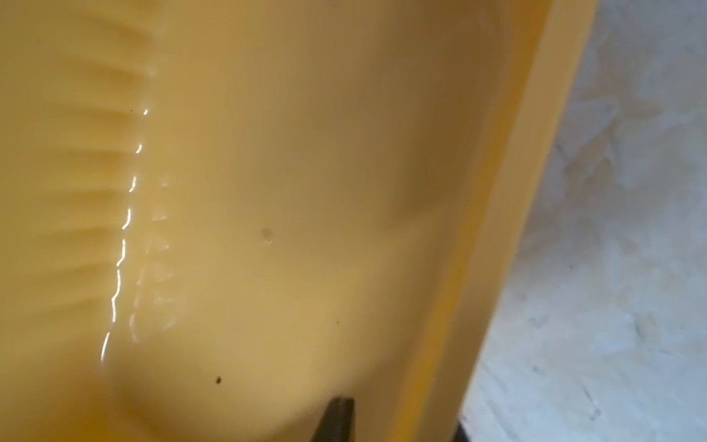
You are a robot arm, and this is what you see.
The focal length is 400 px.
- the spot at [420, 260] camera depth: 5 inches.
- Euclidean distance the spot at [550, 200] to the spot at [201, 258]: 5 inches.
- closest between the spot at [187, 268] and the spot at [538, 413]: The spot at [538, 413].
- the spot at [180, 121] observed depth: 6 inches.
